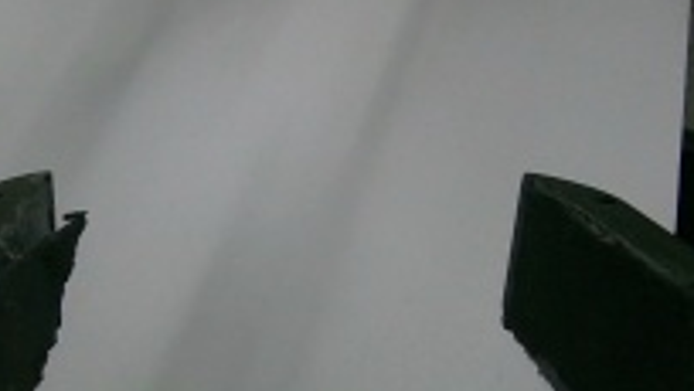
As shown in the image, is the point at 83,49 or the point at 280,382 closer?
the point at 280,382

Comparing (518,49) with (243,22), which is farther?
(518,49)

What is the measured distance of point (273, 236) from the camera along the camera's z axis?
0.705 ft

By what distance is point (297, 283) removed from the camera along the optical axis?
0.689 ft

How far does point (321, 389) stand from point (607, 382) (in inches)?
4.72

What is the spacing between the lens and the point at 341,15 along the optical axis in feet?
0.850

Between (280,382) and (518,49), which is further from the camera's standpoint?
(518,49)

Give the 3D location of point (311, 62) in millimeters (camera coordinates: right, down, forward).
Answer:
(-13, -44, 247)

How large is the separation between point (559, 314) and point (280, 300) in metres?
0.120

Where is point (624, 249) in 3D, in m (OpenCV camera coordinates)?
(0.029, 0.006, 0.085)

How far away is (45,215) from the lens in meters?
0.090

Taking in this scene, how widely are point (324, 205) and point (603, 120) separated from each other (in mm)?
103

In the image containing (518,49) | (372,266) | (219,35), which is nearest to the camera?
(372,266)

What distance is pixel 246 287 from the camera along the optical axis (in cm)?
20.6

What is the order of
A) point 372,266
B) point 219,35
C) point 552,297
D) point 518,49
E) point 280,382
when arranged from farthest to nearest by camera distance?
1. point 518,49
2. point 219,35
3. point 372,266
4. point 280,382
5. point 552,297

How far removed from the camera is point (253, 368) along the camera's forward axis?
196 millimetres

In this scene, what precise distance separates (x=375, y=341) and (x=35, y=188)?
0.438ft

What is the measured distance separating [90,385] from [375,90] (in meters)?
0.130

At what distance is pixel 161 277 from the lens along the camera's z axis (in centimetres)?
20.1

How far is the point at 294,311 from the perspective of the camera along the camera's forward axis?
0.675 feet

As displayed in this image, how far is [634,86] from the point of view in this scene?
27.3 centimetres

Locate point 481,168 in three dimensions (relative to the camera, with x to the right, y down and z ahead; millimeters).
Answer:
(41, -9, 242)
